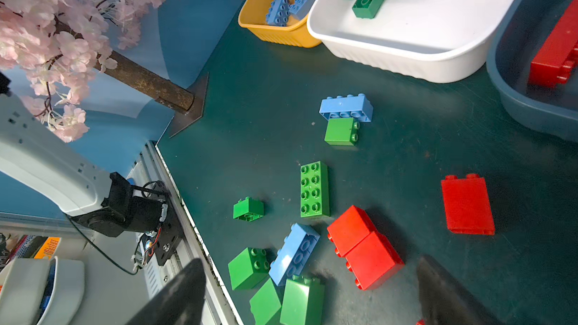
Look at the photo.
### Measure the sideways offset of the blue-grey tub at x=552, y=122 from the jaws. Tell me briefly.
Measured left/right from the fingertips, the blue-grey tub at x=552, y=122 sits 18.2 cm right.

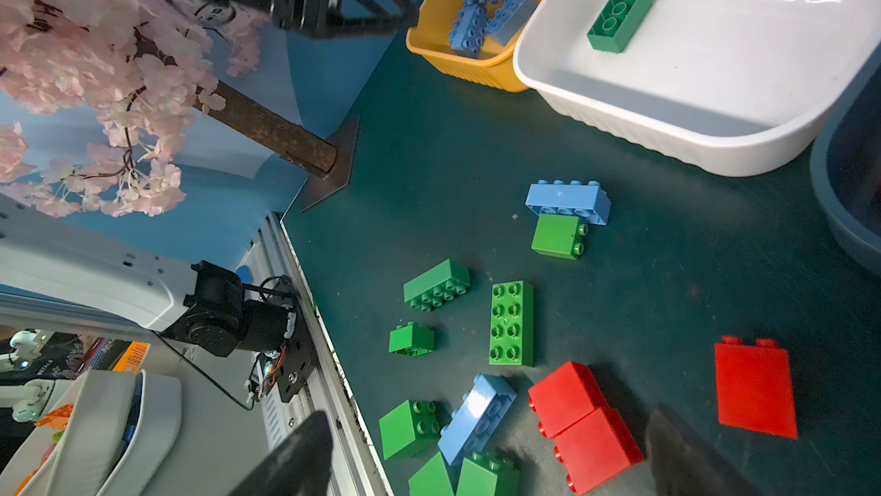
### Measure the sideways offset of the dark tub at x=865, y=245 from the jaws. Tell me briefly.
Measured left/right from the fingertips, the dark tub at x=865, y=245 sits 16.7 cm right.

